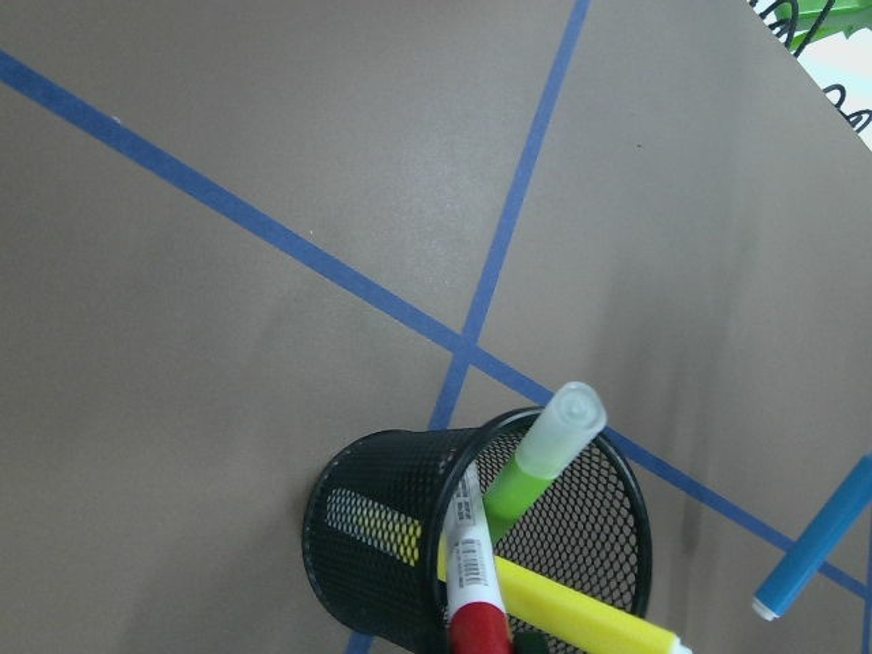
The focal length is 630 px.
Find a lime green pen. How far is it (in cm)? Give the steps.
Location: (570, 421)
Edge pixels: (519, 444), (556, 477)
Apparent size = √((556 - 519)² + (477 - 444)²) = 50 px
Real size ≈ 1.5 cm
Depth = focal length · real size / apparent size = 630 · 1.5 / 50 = 18.9 cm
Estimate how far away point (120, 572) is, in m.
0.212
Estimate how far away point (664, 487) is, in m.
0.366
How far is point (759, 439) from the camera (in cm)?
42.4
